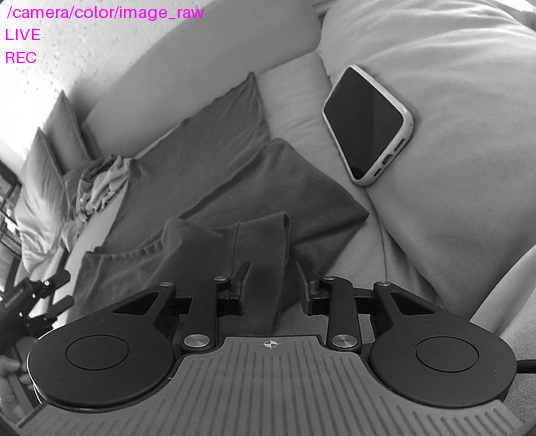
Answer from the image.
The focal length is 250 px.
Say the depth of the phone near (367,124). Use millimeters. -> Roughly 211 mm from the viewpoint.
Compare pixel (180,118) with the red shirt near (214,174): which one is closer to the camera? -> The red shirt near (214,174) is nearer the lens.
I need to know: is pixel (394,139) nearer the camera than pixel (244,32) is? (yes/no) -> yes
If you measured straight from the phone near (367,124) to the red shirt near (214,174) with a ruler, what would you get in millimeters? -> Around 205 mm, point to point.
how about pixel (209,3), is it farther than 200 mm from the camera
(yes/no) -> yes
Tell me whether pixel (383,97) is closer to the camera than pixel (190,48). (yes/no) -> yes
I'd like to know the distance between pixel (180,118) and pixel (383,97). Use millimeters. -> Roughly 592 mm in a straight line.
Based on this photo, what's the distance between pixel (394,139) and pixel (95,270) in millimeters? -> About 409 mm.
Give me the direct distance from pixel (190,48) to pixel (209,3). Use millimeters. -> It's about 136 mm.
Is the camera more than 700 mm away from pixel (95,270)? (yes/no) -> no
